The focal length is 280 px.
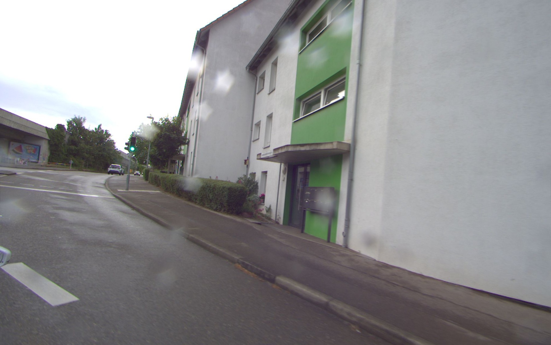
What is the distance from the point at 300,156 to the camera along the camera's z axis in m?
9.25

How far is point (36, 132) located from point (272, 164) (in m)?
47.6

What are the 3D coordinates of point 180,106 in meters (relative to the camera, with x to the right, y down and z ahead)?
(-10.40, -7.65, 30.77)

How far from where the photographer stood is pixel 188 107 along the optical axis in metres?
28.8

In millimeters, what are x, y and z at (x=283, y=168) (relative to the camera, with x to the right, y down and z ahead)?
(291, -474, 11872)

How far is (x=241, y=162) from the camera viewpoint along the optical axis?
1689 centimetres

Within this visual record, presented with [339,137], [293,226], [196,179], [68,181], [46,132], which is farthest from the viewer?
[46,132]

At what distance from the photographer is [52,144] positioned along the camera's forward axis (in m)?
48.3

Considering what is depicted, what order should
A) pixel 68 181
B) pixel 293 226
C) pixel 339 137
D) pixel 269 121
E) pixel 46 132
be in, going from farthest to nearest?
pixel 46 132
pixel 68 181
pixel 269 121
pixel 293 226
pixel 339 137

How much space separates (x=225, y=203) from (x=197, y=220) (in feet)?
7.18

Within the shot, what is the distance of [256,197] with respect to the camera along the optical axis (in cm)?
1401

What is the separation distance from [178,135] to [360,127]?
18090 mm

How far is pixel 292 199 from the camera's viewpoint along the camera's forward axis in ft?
37.1

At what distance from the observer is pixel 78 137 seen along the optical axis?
56281 mm

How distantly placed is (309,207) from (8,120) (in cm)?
4524

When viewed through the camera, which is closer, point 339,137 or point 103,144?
point 339,137

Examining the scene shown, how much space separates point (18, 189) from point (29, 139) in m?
46.0

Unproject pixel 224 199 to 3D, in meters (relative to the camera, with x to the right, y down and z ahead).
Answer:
(-1.97, 0.71, 10.75)

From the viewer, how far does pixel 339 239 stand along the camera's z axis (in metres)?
7.69

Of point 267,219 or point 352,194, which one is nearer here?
point 352,194

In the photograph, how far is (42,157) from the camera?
46.6 metres

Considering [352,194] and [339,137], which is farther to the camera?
[339,137]

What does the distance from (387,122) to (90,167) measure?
75735mm
